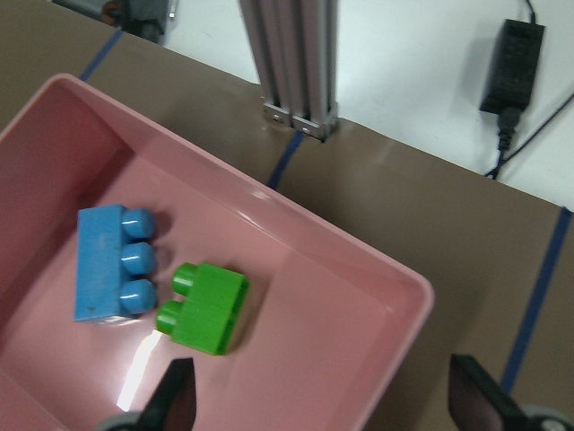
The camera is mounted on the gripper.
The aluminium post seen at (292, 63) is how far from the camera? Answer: Its depth is about 11.9 inches.
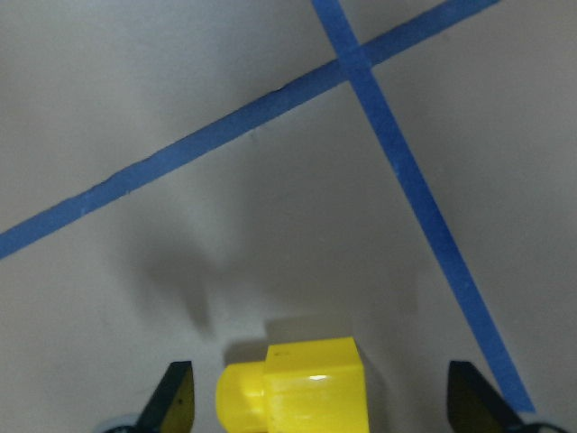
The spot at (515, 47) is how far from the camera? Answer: Its depth is about 6.8 inches.
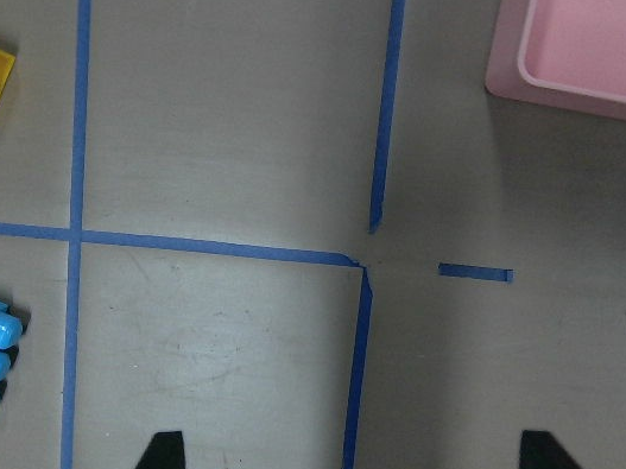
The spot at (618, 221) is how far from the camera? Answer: Its depth is about 17.4 inches.
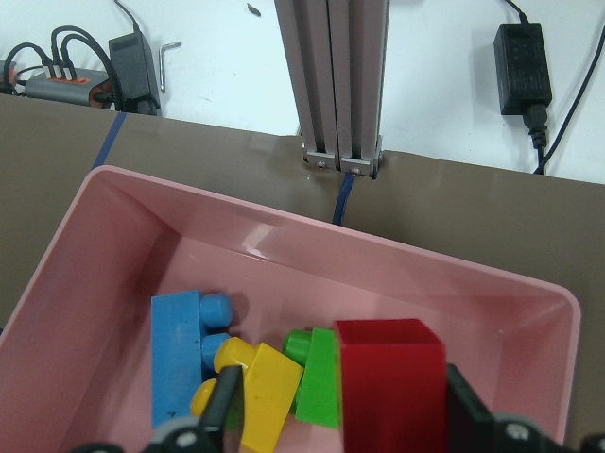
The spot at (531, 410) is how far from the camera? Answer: Its depth is about 10.0 inches.
